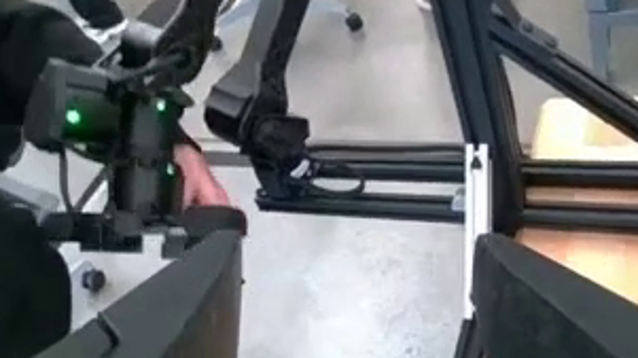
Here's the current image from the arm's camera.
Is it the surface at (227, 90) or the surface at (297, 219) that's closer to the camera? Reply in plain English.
Comparing the surface at (227, 90) and the surface at (297, 219), the smaller distance from the camera belongs to the surface at (227, 90).
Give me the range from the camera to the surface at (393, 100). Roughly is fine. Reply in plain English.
The distance between the lens and the surface at (393, 100) is 2.3 metres.
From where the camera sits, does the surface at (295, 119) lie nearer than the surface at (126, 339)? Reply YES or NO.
NO
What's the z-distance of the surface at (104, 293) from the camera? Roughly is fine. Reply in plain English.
The surface at (104, 293) sits 2.0 metres from the camera.
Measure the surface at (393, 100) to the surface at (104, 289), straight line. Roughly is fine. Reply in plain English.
A straight line from the surface at (393, 100) to the surface at (104, 289) would be 1.1 metres long.
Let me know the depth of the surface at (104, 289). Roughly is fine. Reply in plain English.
From where the picture was taken, the surface at (104, 289) is about 2.0 metres away.
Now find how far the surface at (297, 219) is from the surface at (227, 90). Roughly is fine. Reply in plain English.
The surface at (227, 90) and the surface at (297, 219) sit about 1.3 metres from each other.
